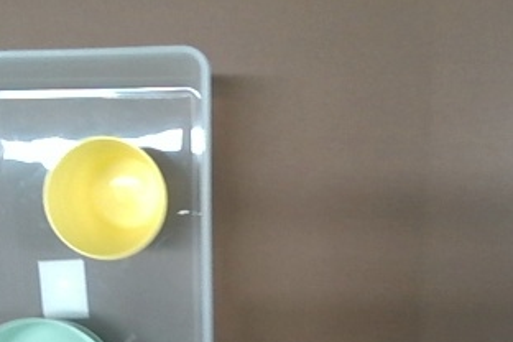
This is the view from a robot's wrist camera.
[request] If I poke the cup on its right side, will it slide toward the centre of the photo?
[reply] no
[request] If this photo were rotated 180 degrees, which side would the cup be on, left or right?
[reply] right
